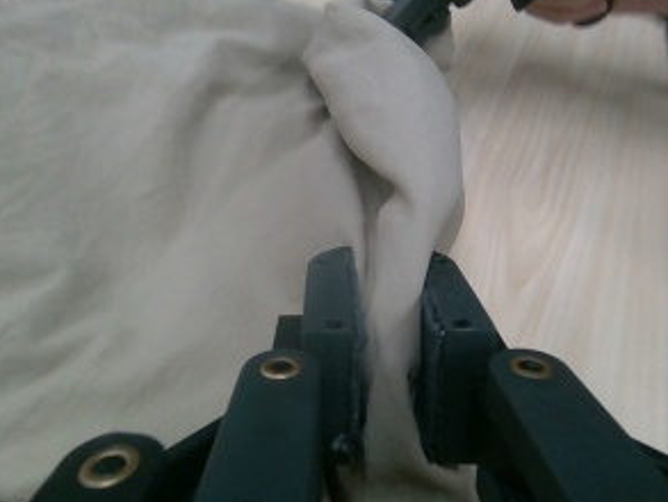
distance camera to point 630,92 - 34.9cm
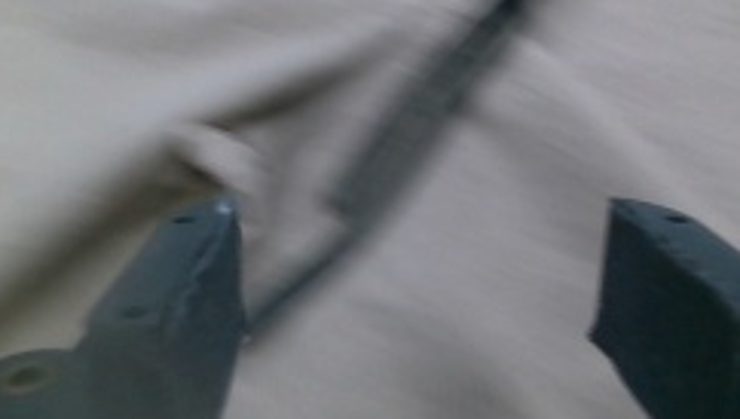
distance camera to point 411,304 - 15.8cm
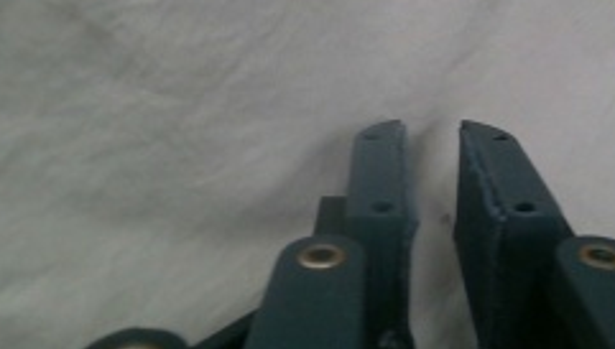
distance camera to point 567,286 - 6.4cm
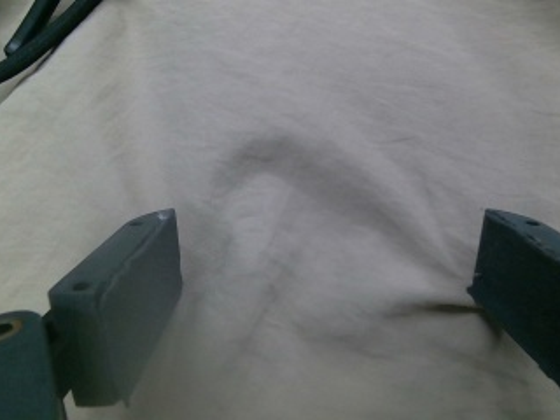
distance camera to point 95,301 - 6.4cm
